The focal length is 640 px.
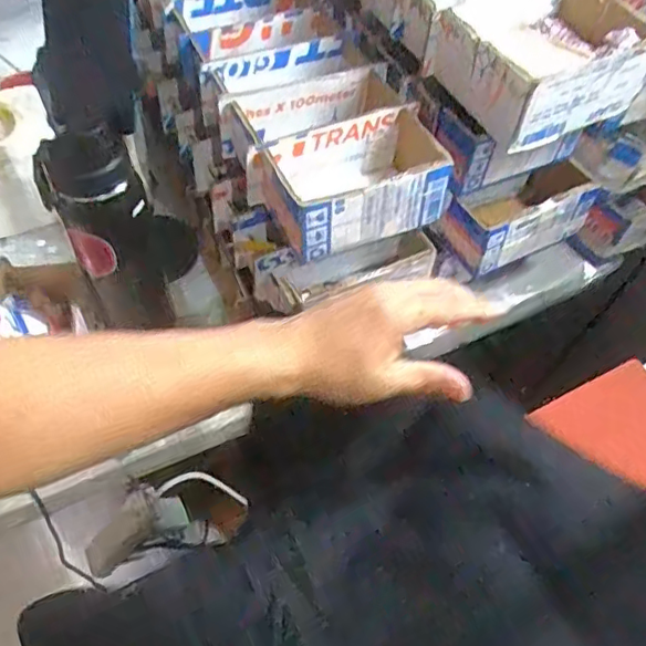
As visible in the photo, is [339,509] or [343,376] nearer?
[343,376]

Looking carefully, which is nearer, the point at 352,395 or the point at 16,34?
the point at 352,395

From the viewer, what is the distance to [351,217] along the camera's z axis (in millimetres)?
564

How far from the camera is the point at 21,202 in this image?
2.557 ft

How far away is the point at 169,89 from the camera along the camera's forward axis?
0.771 metres

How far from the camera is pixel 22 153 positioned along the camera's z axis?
2.506 feet

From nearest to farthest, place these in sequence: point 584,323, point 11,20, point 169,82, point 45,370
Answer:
1. point 45,370
2. point 169,82
3. point 584,323
4. point 11,20

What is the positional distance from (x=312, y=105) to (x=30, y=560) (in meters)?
0.821

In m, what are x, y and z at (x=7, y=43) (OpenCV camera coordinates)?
(-0.644, -0.571, 1.298)

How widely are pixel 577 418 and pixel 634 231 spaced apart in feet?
1.235

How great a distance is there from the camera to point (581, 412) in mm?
536

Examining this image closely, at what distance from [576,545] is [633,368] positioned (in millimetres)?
204

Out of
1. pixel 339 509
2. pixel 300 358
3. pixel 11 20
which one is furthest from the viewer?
pixel 11 20

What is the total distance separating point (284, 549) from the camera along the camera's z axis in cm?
47.9

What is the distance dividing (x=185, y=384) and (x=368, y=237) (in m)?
0.271

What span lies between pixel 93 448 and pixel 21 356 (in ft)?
0.228

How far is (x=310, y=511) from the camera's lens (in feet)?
1.646

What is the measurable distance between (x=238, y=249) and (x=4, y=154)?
0.328 metres

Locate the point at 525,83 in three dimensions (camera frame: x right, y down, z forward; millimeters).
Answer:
(167, -198, 518)

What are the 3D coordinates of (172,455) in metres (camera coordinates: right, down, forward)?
(-0.157, 0.137, 0.669)

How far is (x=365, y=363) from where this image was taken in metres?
0.412

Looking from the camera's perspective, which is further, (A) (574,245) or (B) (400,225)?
(A) (574,245)

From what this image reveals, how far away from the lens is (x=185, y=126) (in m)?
0.776
